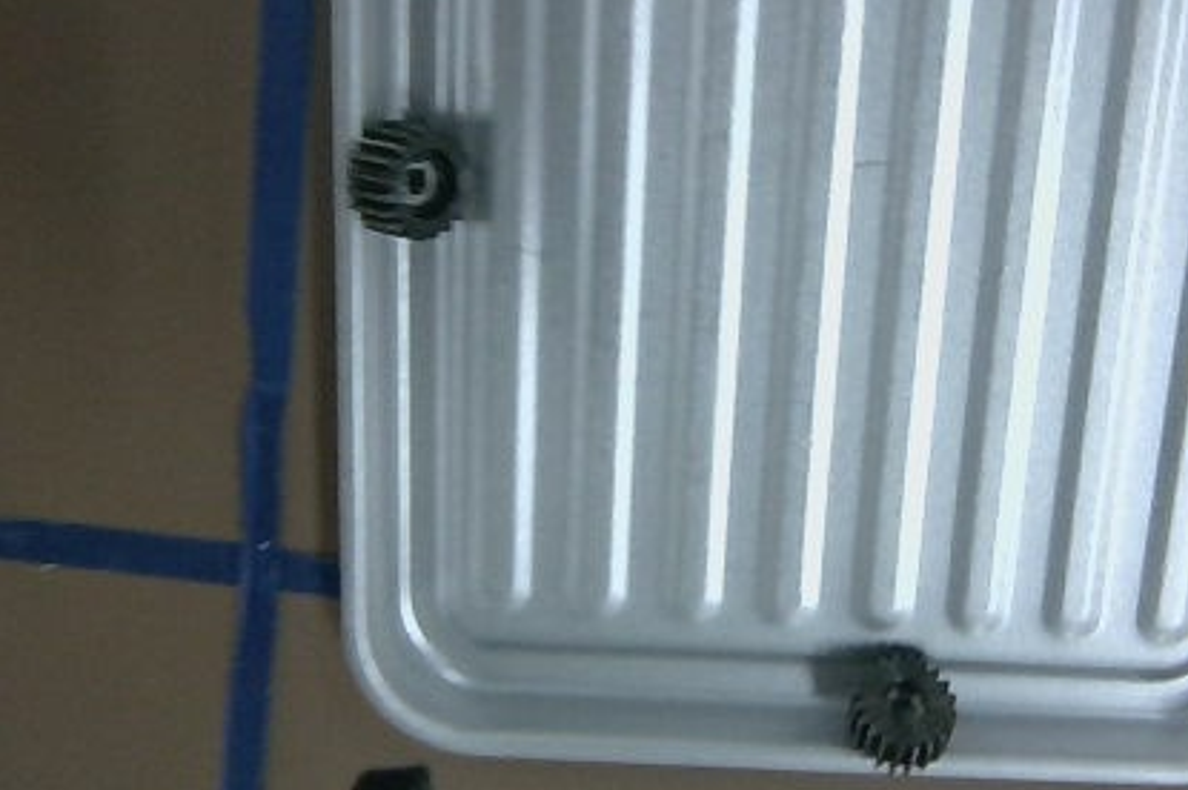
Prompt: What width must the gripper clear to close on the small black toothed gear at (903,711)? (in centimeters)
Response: 2.1 centimeters.

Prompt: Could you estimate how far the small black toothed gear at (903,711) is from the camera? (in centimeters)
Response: 27.7 centimeters.

